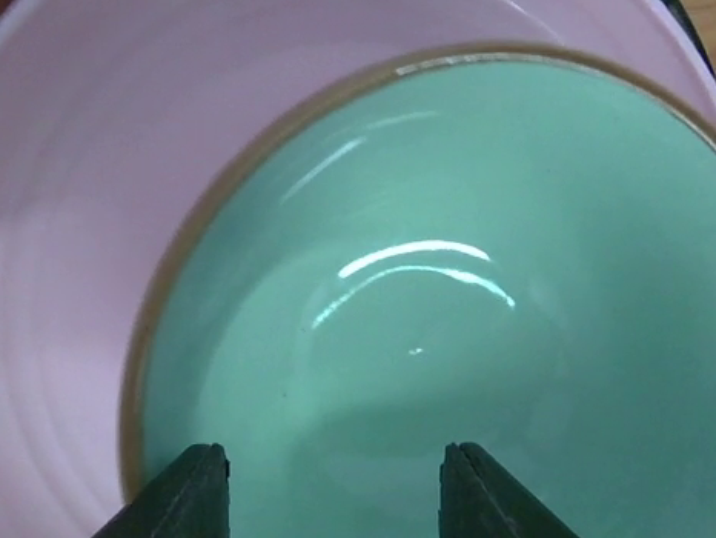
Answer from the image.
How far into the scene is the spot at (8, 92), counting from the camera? 11.4cm
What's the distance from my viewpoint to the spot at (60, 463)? 13.8cm
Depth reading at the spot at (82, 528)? 13.9cm
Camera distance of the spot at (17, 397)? 13.1cm
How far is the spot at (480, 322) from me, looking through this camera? 14.0cm
